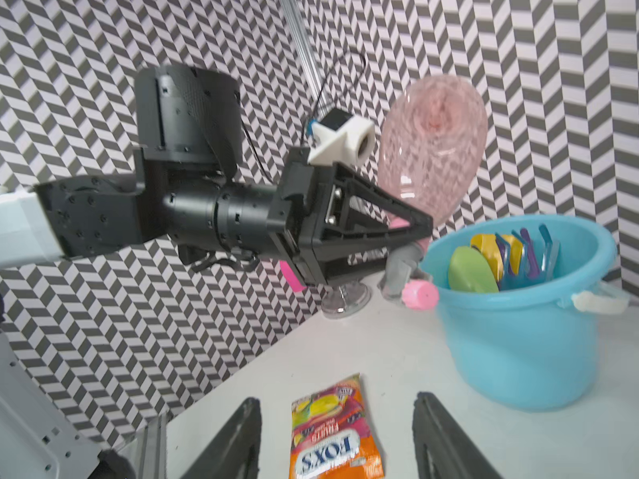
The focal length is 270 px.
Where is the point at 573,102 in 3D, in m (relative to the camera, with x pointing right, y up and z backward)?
(0.353, 0.178, -0.381)

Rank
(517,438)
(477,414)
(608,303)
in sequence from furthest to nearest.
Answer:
1. (477,414)
2. (517,438)
3. (608,303)

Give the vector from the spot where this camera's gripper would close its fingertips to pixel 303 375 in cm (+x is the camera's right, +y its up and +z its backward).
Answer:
(-3.1, -20.1, -43.3)

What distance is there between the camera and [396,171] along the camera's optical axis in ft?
0.675

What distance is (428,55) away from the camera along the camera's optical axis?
0.515 meters

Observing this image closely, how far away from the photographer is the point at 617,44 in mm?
331

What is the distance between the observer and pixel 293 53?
30.17 inches

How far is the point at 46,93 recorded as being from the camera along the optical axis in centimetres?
51.3

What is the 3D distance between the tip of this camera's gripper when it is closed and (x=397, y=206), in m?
0.129

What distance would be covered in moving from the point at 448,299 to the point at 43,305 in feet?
2.356

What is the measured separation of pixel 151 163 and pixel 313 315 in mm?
582

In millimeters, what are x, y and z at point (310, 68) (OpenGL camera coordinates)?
(-24, 456, -781)

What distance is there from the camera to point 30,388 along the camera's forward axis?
0.303 m

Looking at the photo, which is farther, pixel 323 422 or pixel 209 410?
pixel 209 410

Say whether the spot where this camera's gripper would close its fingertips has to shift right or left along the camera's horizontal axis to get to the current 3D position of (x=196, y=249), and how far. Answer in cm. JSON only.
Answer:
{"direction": "left", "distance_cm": 10.6}

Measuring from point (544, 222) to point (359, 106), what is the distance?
492 mm

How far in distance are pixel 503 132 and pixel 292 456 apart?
1.906 feet

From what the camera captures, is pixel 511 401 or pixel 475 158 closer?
pixel 475 158

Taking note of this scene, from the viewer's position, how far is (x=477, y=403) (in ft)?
1.144

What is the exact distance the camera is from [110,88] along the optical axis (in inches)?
22.07

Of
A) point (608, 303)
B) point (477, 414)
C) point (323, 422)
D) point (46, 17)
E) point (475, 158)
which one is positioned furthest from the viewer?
point (46, 17)

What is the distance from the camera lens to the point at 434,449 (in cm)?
7.1

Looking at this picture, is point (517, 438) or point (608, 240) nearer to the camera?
point (608, 240)

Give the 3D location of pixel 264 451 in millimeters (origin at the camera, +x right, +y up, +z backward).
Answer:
(-13, -49, -64)

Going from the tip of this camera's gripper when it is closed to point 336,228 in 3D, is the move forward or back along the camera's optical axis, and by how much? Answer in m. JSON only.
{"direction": "forward", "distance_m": 0.080}

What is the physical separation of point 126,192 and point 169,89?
0.254ft

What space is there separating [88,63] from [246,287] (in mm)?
550
